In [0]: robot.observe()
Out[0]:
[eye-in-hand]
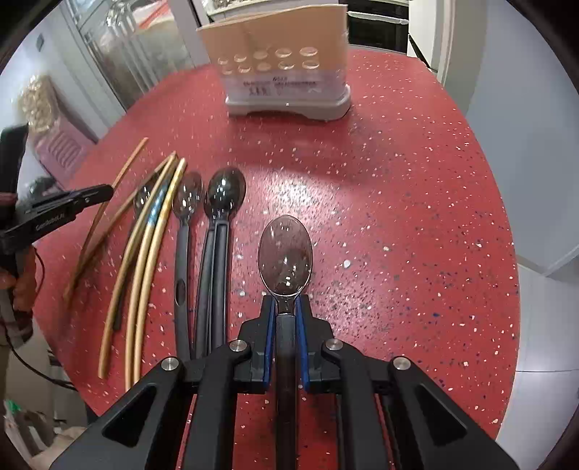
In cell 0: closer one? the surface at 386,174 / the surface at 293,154 The surface at 386,174.
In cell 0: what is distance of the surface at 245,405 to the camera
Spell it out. Eleven centimetres.
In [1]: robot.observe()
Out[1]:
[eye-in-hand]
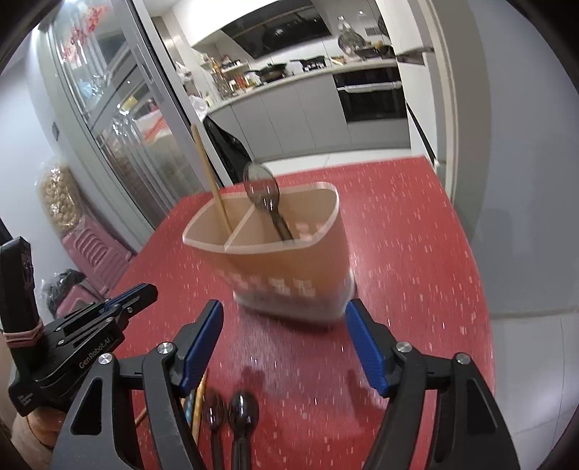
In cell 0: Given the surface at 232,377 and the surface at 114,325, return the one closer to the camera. The surface at 232,377.
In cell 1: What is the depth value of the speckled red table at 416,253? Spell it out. Twenty-five centimetres.
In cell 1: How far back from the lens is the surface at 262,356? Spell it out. Twenty-three centimetres.
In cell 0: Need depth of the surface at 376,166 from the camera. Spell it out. Seventeen centimetres.
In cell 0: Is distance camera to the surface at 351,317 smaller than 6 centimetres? No.
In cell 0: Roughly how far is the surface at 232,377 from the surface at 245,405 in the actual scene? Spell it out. Seven centimetres.
